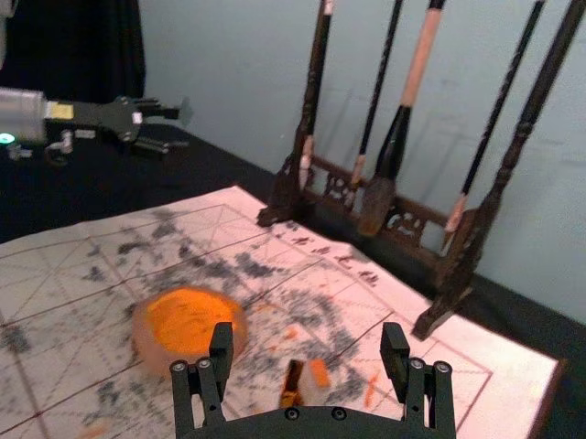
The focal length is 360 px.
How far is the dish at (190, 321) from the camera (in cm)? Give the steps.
Physical size ~ 9.3 cm
Edge pixels: (133, 343), (243, 311)
Apparent size = sqrt((243 - 133)**2 + (343 - 311)**2) = 115 px
Depth = focal length * physical size / apparent size = 360 * 9.3 / 115 = 29.1 cm
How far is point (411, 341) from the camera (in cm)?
34.0
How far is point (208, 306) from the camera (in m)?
0.33
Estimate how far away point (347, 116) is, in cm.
55.6
